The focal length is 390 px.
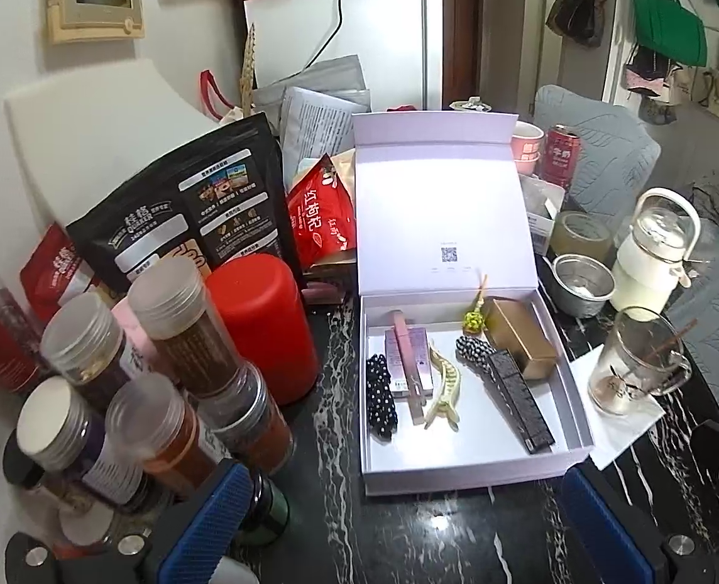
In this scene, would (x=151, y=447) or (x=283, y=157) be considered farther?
(x=283, y=157)

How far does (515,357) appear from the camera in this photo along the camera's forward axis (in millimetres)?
393

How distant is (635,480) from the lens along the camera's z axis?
0.29 meters

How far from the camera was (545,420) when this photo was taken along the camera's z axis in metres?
0.34

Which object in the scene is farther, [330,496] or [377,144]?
[377,144]

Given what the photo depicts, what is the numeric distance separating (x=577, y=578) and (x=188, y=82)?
99.4 centimetres

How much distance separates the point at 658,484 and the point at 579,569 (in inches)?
5.47

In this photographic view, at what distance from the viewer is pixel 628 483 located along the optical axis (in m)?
0.29

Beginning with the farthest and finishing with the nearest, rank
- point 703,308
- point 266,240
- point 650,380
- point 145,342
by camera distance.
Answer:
point 703,308, point 266,240, point 650,380, point 145,342

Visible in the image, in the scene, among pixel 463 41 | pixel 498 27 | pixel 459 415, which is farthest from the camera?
pixel 463 41

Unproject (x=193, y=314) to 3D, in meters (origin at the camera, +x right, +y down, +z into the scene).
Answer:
(-0.116, 0.012, 0.251)

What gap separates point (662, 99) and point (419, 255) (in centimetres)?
190.9

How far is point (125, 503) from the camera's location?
8.59 inches

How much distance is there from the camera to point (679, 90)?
130.2 centimetres

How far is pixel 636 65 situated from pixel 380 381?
1.99 meters

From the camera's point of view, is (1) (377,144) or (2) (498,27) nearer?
(1) (377,144)

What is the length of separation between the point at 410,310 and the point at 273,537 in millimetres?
303

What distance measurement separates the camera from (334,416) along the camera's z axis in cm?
40.6

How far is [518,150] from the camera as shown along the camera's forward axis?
0.54m

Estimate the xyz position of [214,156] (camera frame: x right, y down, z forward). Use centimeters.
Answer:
(-15.3, -14.5, 36.7)

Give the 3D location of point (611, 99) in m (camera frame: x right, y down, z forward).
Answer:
(1.214, -1.048, 1.478)

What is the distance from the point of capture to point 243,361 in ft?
1.07

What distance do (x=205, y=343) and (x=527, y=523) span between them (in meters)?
0.33
